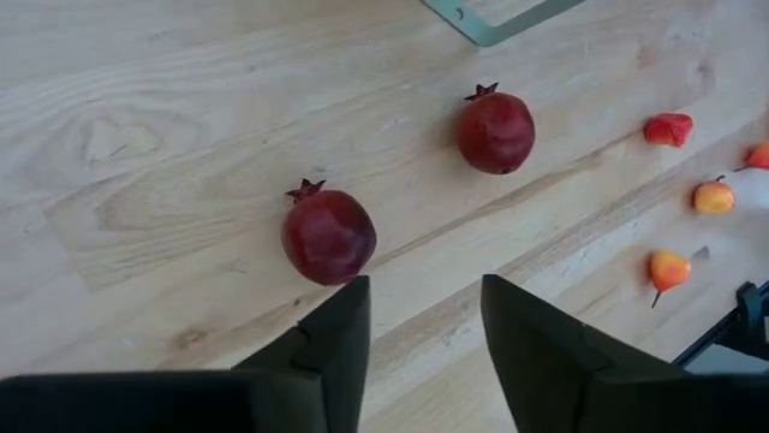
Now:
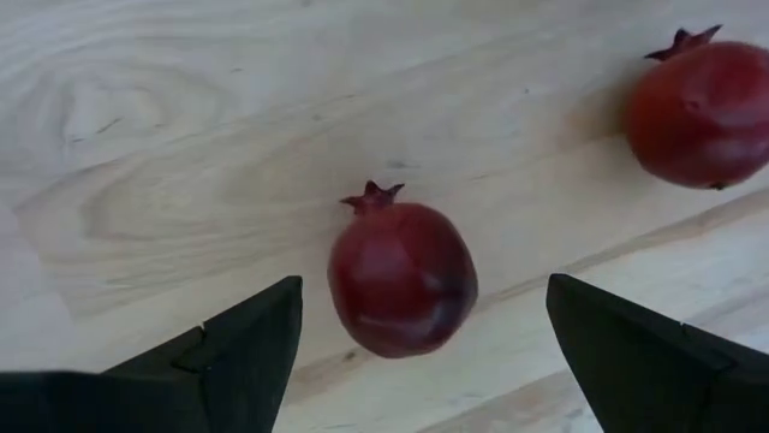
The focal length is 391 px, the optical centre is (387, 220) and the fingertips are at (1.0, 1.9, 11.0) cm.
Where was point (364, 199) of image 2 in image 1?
[301, 191]
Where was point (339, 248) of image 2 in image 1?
[289, 219]
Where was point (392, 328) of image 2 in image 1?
[328, 263]
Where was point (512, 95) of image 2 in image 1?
[387, 123]
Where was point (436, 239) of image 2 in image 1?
[350, 210]
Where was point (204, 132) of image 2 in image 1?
[187, 153]
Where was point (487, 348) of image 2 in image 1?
[390, 290]
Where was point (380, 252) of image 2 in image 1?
[317, 217]
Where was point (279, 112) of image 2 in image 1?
[238, 138]
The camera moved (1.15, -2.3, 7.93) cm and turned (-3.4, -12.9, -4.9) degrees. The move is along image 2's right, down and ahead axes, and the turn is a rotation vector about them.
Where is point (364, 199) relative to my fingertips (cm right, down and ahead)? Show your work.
Same point in image 1: (301, 191)
Lens distortion: small
Corrected for the turn = (301, 191) rotated by (3.4, 12.9, 4.9) degrees = (394, 165)
Shift in y = 165 - 199 = -34 px
Pixels from centre = 165 - 220 = -55 px
Depth = (focal length * move down - pixels from centre * move ahead) / shift = (391 * (-2.3) - (-55) * 7.93) / (-34) = (-899.3 - (-436.15)) / (-34) = -463.15 / (-34) = 13.6 cm
Right of the camera = (x - centre x) * depth / focal length = (364 - 387) * 13.6 / 391 = -0.8 cm
Down from the camera = (y - centre y) * depth / focal length = (199 - 220) * 13.6 / 391 = -0.7 cm
Offset = (right, down, depth) - fingertips = (-0.8, -0.7, 13.6) - (1.0, 1.9, 11.0) = (-1.8, -2.6, 2.6) cm
Would the fingertips close on that exact spot? no
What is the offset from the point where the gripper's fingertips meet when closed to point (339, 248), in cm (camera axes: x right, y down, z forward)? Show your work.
Same point in image 1: (289, 219)
Lens distortion: small
Corrected for the turn = (289, 219) rotated by (3.4, 12.9, 4.9) degrees = (380, 192)
Shift in y = 192 - 248 = -56 px
Pixels from centre = 192 - 220 = -28 px
Depth = (focal length * move down - pixels from centre * move ahead) / shift = (391 * (-2.3) - (-28) * 7.93) / (-56) = (-899.3 - (-222.04)) / (-56) = -677.26 / (-56) = 12.1 cm
Right of the camera = (x - centre x) * depth / focal length = (339 - 387) * 12.1 / 391 = -1.5 cm
Down from the camera = (y - centre y) * depth / focal length = (248 - 220) * 12.1 / 391 = 0.9 cm
Offset = (right, down, depth) - fingertips = (-1.5, 0.9, 12.1) - (1.0, 1.9, 11.0) = (-2.5, -1.0, 1.1) cm
Would the fingertips close on that exact spot? maybe
